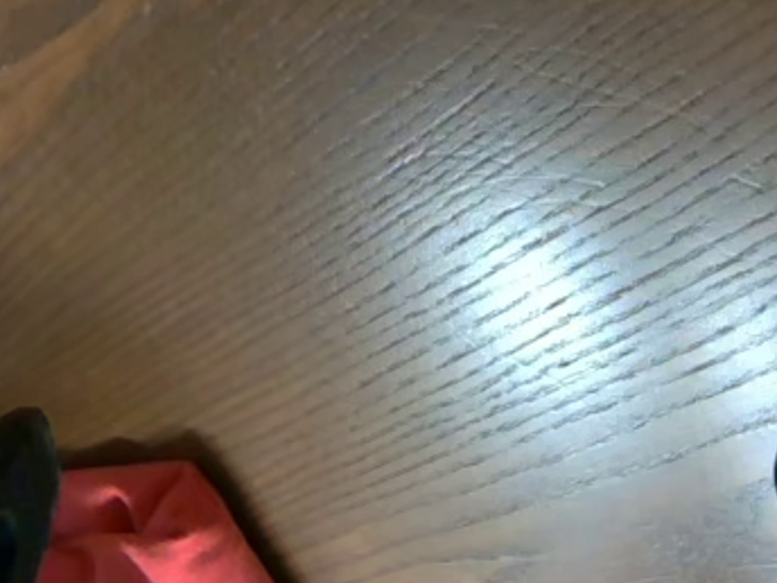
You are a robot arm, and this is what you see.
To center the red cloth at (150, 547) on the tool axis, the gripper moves 7.7 cm to the left and 11.0 cm down.
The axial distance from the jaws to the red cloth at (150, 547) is 7.8 cm.
